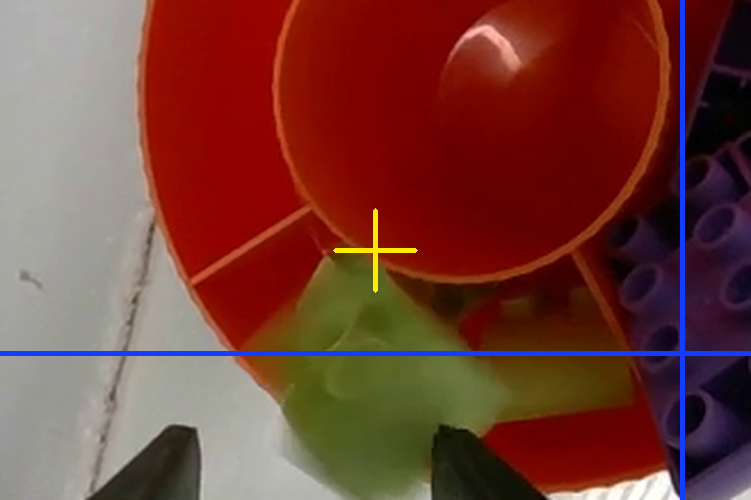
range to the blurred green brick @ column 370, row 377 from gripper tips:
16 mm.
